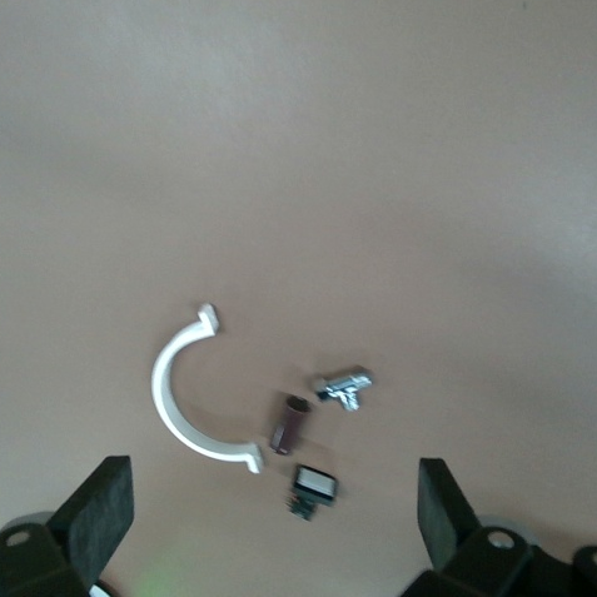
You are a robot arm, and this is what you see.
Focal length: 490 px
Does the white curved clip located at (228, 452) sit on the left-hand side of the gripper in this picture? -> Yep.
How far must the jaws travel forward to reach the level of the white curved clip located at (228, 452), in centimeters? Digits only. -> 38.3
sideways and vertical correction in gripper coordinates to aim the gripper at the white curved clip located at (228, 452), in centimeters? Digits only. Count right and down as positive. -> -7.9, 14.5
